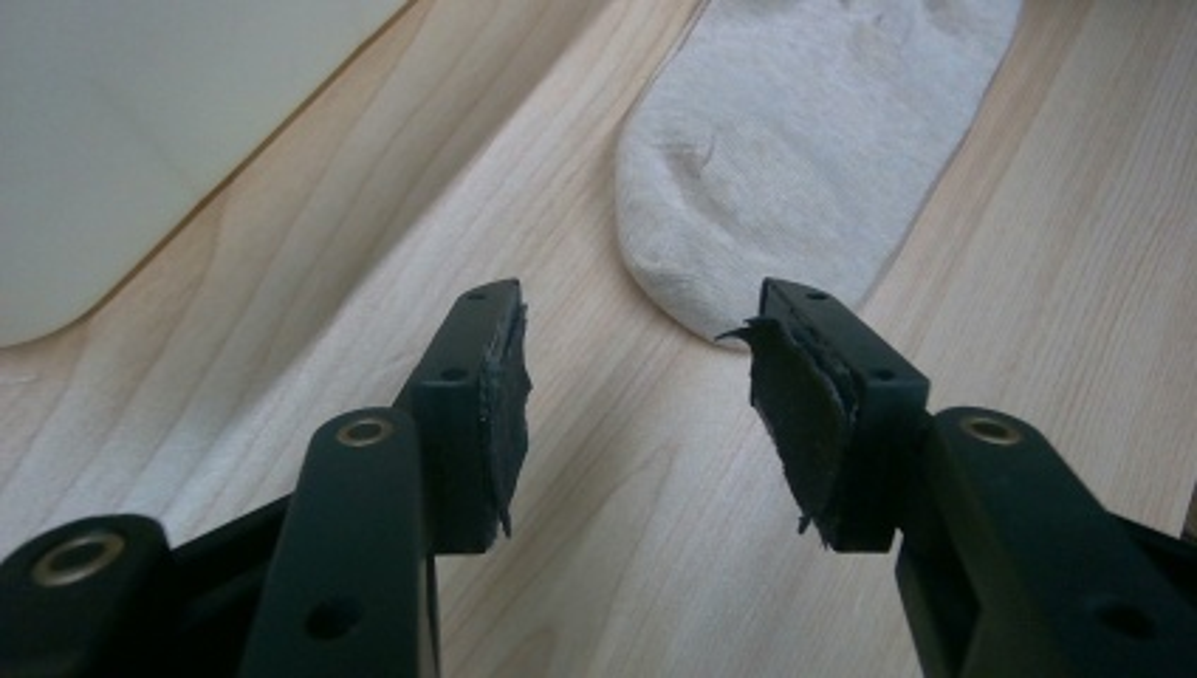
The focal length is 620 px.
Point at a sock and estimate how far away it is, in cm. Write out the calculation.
Location: (800, 120)
Opposite edges: (673, 59), (919, 203)
Size in pixels = sqrt((919 - 673)^2 + (203 - 59)^2) = 285 px
True size ≈ 8.3 cm
Depth = focal length * true size / size in pixels = 620 * 8.3 / 285 = 18.1 cm
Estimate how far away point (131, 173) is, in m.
0.120
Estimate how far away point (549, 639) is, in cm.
13.1
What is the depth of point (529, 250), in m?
0.156
